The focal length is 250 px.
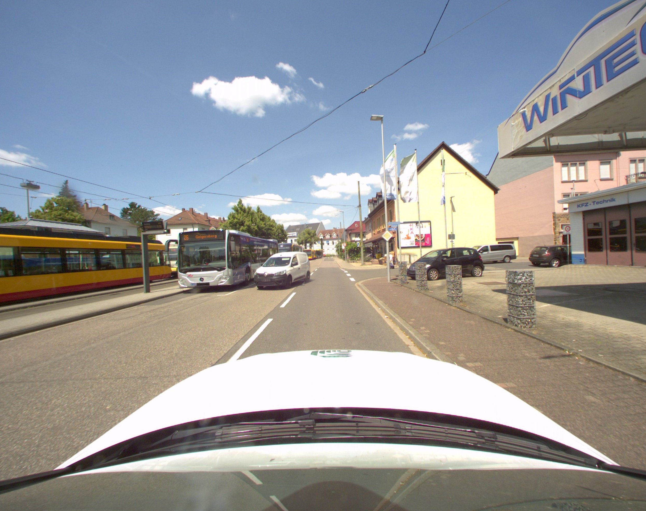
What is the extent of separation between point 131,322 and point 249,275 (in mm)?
8207

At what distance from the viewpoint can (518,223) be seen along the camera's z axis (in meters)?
32.6

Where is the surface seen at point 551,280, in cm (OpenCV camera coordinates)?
(892, 95, 960)

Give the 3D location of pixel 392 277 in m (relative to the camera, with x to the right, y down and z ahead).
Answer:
(4.26, 1.34, 15.27)

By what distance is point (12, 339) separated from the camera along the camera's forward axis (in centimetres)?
545

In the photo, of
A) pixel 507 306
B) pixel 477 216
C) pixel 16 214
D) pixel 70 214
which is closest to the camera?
pixel 507 306

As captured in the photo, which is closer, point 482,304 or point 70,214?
point 482,304

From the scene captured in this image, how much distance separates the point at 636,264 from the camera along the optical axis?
12.2 metres

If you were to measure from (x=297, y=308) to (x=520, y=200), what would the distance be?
37276mm

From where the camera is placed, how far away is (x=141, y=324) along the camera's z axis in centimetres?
622

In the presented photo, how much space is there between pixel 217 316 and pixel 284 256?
7.01 m

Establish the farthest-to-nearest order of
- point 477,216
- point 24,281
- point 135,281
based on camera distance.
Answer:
point 477,216
point 135,281
point 24,281

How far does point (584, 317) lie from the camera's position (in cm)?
466

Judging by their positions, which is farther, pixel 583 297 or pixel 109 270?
pixel 109 270

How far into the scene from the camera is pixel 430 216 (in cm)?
2729

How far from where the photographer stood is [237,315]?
6708 millimetres

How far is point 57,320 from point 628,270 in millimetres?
21553

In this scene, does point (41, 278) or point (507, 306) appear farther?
point (41, 278)

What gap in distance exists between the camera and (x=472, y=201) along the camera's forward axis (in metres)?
27.3

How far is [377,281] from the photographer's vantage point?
42.9 ft

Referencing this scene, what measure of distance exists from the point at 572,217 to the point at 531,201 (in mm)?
18770

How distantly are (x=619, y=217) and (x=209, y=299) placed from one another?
805 inches

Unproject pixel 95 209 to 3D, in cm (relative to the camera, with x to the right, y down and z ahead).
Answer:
(-5299, -1069, 5945)
